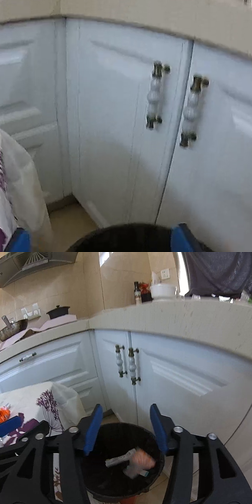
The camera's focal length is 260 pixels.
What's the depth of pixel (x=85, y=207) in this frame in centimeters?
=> 86.4 centimetres.
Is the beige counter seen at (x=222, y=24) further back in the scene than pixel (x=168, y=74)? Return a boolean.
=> False
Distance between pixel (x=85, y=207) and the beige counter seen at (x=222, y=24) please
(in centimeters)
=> 76.0 centimetres.
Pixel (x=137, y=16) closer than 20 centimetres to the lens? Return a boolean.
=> False
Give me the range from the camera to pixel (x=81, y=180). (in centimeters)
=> 82.0 centimetres.
